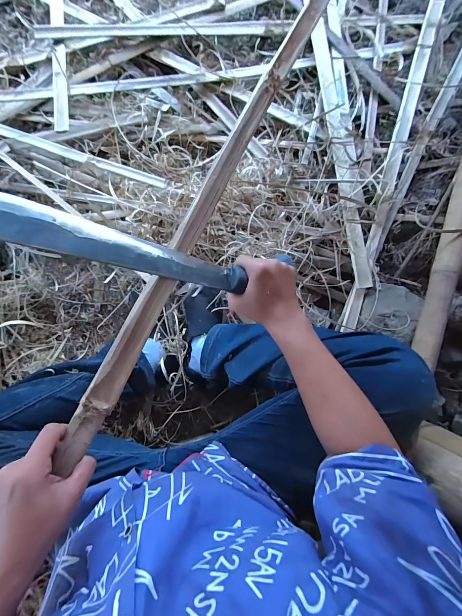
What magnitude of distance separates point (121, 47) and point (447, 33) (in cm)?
82.9

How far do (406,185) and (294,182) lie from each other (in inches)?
9.97

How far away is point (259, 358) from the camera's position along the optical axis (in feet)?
1.758

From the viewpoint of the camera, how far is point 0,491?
0.258m

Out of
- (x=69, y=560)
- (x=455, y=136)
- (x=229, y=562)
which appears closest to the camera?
(x=229, y=562)

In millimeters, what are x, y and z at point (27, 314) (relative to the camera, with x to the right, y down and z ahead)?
(-472, 17, 663)

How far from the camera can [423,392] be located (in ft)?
1.238

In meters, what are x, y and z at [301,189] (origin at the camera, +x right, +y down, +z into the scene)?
(0.160, -0.265, 0.651)

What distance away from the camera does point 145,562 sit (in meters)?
0.242

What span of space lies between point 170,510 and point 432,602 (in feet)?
0.762

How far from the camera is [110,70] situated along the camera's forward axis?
0.723 meters

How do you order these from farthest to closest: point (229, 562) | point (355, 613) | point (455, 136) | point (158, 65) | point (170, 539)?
point (158, 65), point (455, 136), point (170, 539), point (229, 562), point (355, 613)

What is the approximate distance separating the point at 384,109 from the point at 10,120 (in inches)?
35.48

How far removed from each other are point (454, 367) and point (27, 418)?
891 millimetres

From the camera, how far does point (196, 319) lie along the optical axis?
24.03 inches

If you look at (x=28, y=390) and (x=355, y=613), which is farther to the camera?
(x=28, y=390)

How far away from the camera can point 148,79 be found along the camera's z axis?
2.237 ft

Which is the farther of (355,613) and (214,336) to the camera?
(214,336)

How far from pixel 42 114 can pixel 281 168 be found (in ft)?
1.934

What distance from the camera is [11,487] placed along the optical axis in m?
0.255

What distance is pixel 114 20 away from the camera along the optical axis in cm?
70.7

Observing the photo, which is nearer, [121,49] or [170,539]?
[170,539]

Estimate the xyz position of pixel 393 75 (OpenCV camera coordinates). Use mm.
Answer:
(406, -578, 728)
